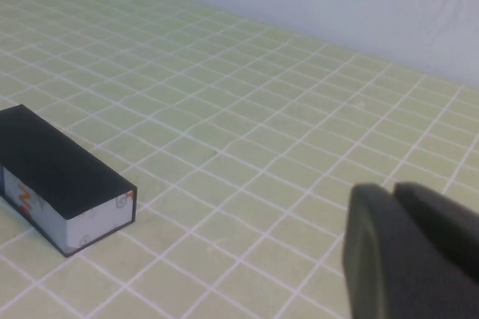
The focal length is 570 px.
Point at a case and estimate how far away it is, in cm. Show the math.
Location: (47, 173)
Edge pixels: (13, 207), (74, 142)
Span in pixels = √((74 - 13)² + (207 - 142)²) = 89 px
Physical span ≈ 7.3 cm
Distance from the camera = focal length · physical span / span in pixels = 570 · 7.3 / 89 = 46.8 cm
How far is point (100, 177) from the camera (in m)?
0.455
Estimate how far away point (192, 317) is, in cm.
39.3
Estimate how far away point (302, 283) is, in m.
0.430
